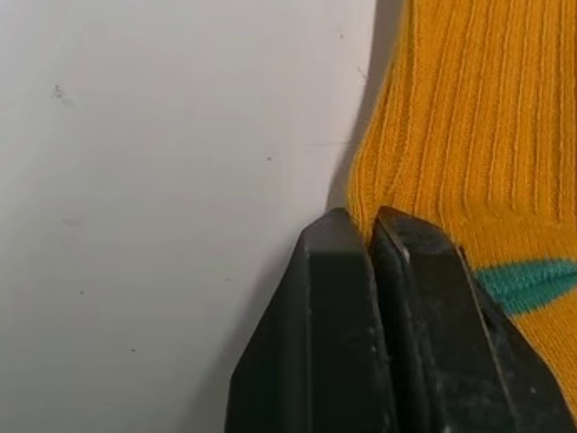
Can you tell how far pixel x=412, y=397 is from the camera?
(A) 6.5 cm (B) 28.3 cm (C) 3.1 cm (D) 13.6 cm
A

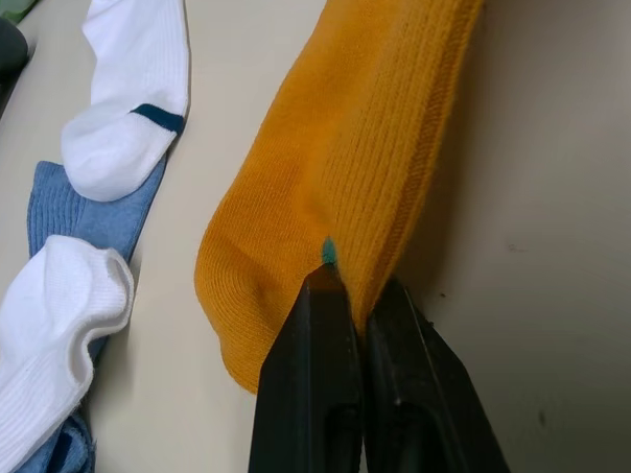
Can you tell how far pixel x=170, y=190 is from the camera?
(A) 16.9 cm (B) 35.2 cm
A

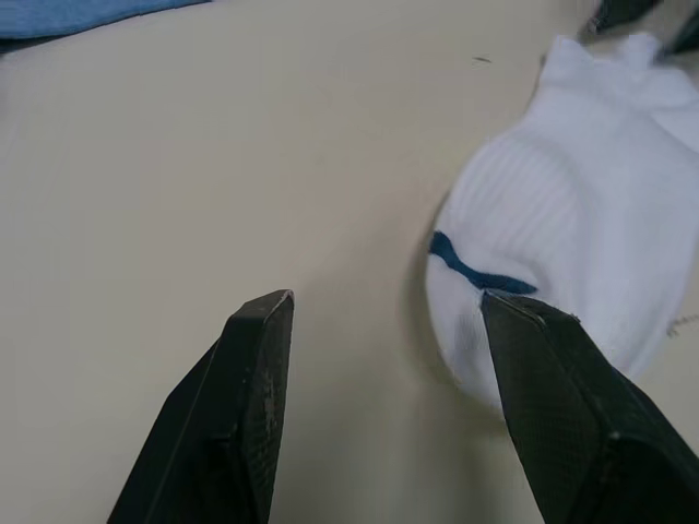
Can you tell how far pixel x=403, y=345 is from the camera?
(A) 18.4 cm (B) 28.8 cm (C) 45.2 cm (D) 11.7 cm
D

